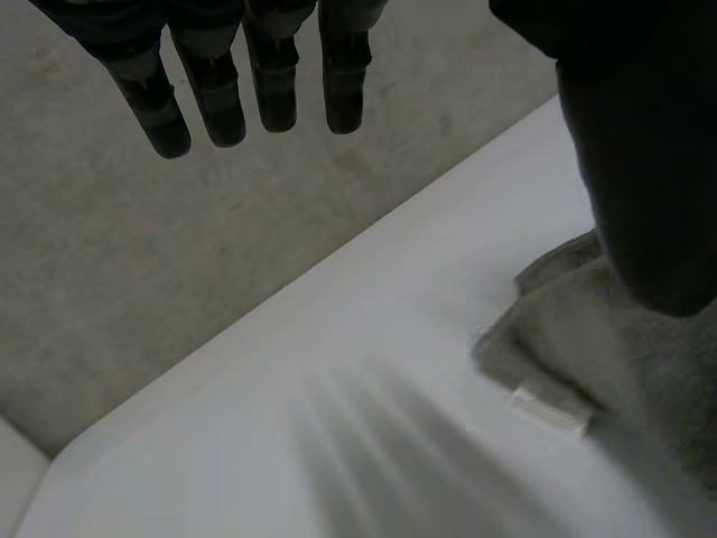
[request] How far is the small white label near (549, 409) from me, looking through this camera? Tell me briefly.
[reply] Roughly 228 millimetres.
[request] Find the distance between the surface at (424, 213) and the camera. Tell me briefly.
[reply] The depth is 630 millimetres.
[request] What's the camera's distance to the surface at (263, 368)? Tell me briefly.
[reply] I'd estimate 473 millimetres.
